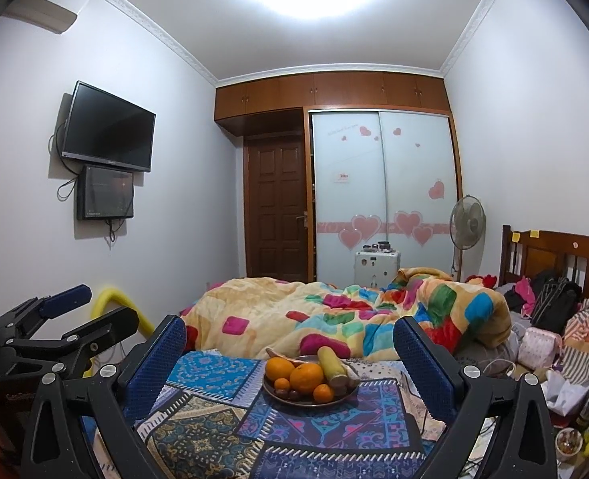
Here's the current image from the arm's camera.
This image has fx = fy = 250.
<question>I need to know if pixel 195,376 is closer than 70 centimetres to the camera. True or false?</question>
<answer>True.</answer>
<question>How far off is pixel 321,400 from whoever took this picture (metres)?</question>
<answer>Pixel 321,400 sits about 0.361 metres away.</answer>
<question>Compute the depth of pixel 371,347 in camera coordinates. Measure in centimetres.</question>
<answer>I'd estimate 70.7 centimetres.</answer>
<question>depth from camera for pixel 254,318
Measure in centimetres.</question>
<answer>87.3 centimetres or so.</answer>
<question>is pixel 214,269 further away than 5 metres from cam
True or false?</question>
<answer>False.</answer>
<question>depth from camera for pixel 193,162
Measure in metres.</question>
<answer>Around 2.129 metres.</answer>
